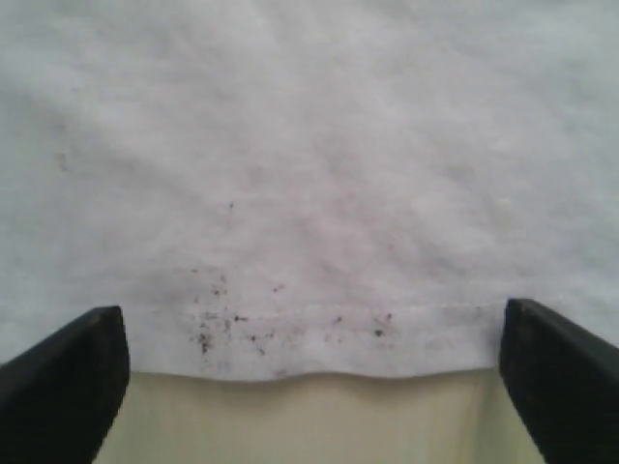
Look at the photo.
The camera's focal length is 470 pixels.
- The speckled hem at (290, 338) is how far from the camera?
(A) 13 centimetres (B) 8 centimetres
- (A)
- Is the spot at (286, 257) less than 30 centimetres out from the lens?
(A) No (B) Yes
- (B)
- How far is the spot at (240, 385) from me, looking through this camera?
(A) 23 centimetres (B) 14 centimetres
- (B)
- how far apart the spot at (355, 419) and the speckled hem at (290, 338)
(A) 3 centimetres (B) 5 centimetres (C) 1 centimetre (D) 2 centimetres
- (A)
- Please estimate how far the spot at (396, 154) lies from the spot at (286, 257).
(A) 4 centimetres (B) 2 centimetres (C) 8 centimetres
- (A)
